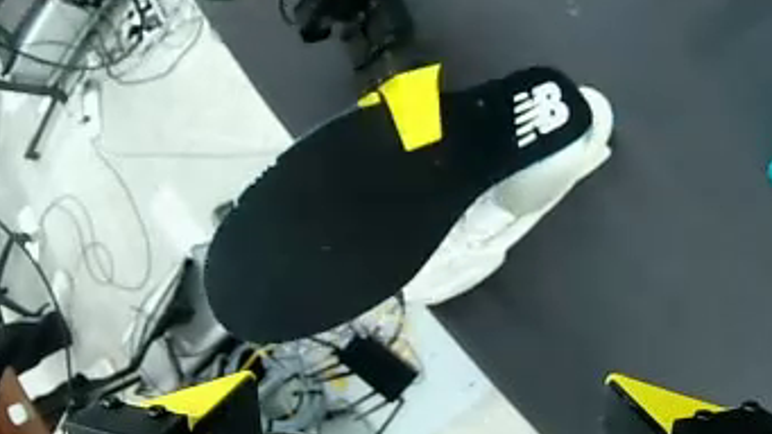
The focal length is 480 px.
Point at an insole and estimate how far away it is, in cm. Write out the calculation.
Pixel: (342, 222)
Edge pixels: (329, 123), (434, 247)
Size in the image = sqrt((434 - 329)^2 + (247 - 123)^2) = 162 px
Physical size: about 7.9 cm
Distance from the camera = focal length * physical size / size in the image = 480 * 7.9 / 162 = 23.4 cm
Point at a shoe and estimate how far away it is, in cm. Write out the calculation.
Pixel: (487, 247)
Edge pixels: (425, 305), (610, 106)
Size in the image = sqrt((610 - 425)^2 + (305 - 106)^2) = 272 px
Physical size: about 27.1 cm
Distance from the camera = focal length * physical size / size in the image = 480 * 27.1 / 272 = 47.8 cm
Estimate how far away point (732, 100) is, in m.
0.474
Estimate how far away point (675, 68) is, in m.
0.484
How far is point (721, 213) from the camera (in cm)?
48.4
